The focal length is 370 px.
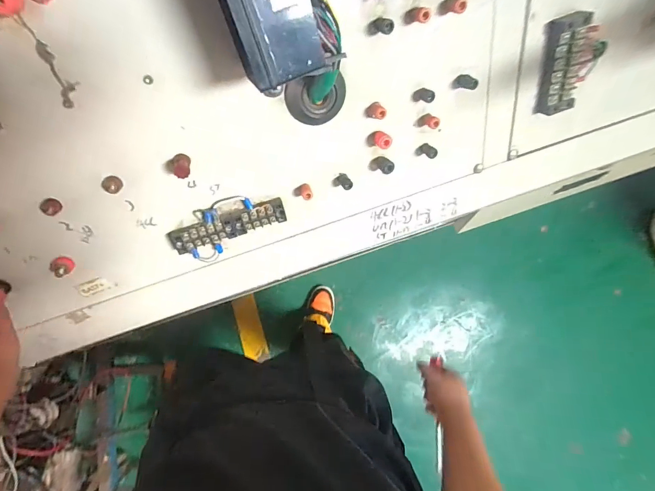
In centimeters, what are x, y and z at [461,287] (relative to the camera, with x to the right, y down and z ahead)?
(51.1, 16.2, 143.3)

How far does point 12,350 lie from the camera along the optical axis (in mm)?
311

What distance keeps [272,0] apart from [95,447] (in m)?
1.385

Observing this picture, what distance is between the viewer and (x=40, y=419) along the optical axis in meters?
0.877

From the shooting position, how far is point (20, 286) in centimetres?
35.5

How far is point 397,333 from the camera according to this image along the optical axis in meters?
1.419

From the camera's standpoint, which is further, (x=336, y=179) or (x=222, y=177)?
(x=336, y=179)

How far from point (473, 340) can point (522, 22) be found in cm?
129.5

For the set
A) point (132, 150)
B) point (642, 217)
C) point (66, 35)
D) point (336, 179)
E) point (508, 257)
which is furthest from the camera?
point (642, 217)

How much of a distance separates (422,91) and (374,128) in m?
0.057

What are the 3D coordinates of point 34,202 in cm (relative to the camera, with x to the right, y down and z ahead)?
(-26.6, -4.0, 31.9)

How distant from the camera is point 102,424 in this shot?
1145 millimetres

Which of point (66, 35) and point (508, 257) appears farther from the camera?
point (508, 257)

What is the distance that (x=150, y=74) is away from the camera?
29.1 cm

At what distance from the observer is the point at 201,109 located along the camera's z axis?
319 millimetres

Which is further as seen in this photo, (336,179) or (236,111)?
(336,179)

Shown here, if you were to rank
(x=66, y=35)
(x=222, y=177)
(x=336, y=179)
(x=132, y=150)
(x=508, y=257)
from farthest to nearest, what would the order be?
1. (x=508, y=257)
2. (x=336, y=179)
3. (x=222, y=177)
4. (x=132, y=150)
5. (x=66, y=35)

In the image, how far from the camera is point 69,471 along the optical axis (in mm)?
952

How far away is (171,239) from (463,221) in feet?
1.503

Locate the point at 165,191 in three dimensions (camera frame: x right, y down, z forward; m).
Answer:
(-0.158, -0.053, 0.347)

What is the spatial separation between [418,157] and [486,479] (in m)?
0.399

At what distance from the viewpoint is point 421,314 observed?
1428 millimetres

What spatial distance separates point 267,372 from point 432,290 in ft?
3.428
